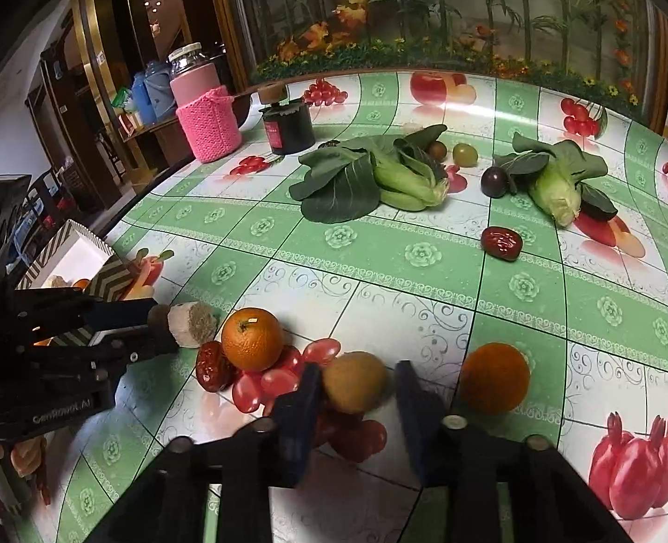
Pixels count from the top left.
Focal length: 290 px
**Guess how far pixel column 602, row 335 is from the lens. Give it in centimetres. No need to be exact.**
11 centimetres.

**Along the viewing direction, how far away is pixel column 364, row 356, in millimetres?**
113 millimetres.

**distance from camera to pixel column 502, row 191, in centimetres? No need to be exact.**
20 centimetres.

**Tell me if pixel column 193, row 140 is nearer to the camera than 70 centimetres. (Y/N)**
Y.

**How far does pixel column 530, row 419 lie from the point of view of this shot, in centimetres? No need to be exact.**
9 centimetres.

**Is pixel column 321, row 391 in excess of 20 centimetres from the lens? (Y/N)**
N.

